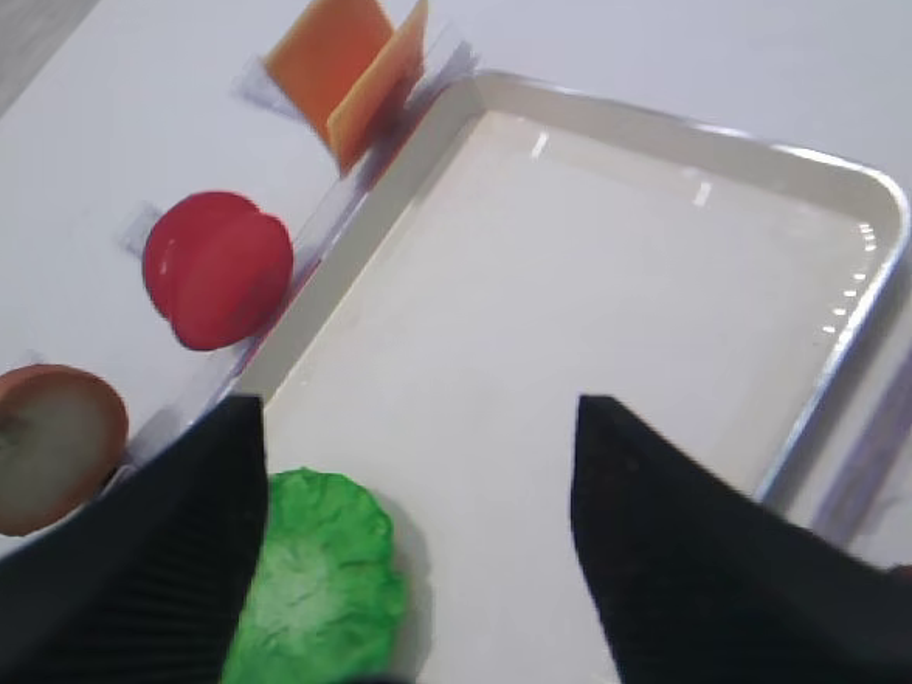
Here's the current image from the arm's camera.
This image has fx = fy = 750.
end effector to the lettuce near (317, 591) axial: 16.4 centimetres
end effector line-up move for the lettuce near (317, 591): 4.5 centimetres to the left, then 18.6 centimetres down
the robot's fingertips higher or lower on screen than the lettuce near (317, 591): higher
